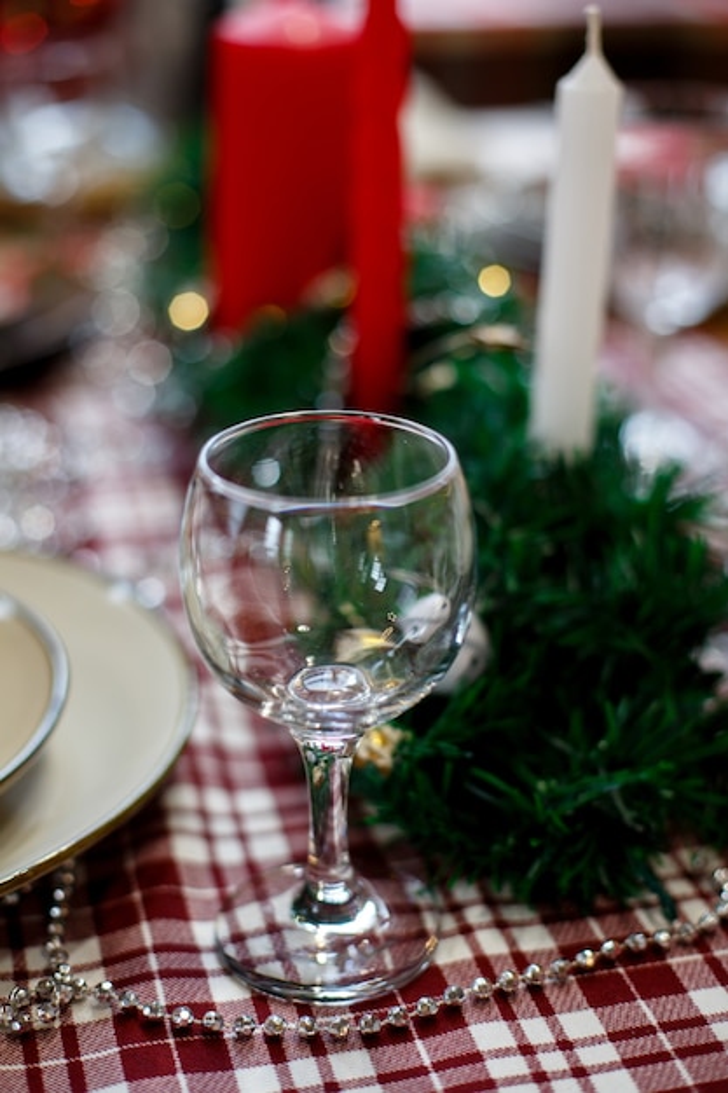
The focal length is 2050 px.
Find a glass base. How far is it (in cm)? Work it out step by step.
Pixel: (330, 943)
Edges: (217, 940), (435, 936)
Size in the image = sqrt((435 - 217)^2 + (940 - 936)^2) = 218 px
Physical size: about 6.2 cm
Distance = focal length * physical size / size in the image = 2050 * 6.2 / 218 = 58.3 cm
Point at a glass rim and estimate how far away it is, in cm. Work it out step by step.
Pixel: (311, 500)
Edges: (196, 465), (458, 461)
Size in the image = sqrt((458 - 196)^2 + (465 - 461)^2) = 262 px
Physical size: about 6.8 cm
Distance = focal length * physical size / size in the image = 2050 * 6.8 / 262 = 53.2 cm
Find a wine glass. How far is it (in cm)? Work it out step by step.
Pixel: (327, 662)
Edges: (327, 416), (327, 1003)
Size in the image = 1003 - 416 = 587 px
Physical size: about 15.8 cm
Distance = focal length * physical size / size in the image = 2050 * 15.8 / 587 = 55.2 cm
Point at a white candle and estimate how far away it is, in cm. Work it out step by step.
Pixel: (575, 252)
Edges: (561, 451), (596, 7)
Size in the image = sqrt((596 - 561)^2 + (451 - 7)^2) = 445 px
Physical size: about 15.2 cm
Distance = focal length * physical size / size in the image = 2050 * 15.2 / 445 = 70.0 cm
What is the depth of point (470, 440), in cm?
73.9
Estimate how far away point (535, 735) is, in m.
0.635
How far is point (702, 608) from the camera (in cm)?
64.7
